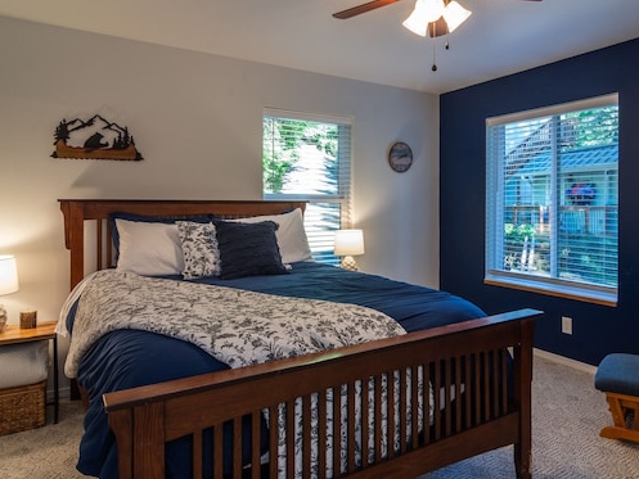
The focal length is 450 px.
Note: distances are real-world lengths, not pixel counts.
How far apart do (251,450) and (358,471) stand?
1.34 ft

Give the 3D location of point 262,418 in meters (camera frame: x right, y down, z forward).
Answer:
(-0.17, 0.54, 1.41)

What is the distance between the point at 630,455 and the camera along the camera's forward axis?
212cm

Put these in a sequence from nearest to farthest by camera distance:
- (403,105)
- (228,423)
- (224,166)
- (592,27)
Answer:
(228,423), (592,27), (224,166), (403,105)

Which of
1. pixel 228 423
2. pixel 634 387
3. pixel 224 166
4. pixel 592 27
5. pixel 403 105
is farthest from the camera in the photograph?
pixel 403 105

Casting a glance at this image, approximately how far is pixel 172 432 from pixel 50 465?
4.83 feet

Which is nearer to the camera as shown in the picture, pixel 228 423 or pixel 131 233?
pixel 228 423

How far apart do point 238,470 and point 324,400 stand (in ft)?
1.04

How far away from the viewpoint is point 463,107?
168 inches

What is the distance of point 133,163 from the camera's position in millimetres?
3270

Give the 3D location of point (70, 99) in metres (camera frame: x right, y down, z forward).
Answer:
(-1.59, -0.90, 3.06)

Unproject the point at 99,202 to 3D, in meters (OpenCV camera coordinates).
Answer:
(-1.40, -0.24, 3.04)

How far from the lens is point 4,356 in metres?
2.62

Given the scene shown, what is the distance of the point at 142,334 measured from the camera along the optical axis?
5.10 ft

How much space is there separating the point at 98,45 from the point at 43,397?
7.24 feet

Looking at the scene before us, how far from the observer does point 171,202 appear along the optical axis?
3292 millimetres

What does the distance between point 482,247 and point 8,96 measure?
3.73 m

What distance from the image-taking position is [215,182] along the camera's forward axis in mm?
3543

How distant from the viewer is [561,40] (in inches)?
117

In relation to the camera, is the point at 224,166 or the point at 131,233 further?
the point at 224,166

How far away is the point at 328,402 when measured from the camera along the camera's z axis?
1.51 m

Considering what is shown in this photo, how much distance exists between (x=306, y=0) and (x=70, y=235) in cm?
202

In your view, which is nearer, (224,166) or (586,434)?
(586,434)
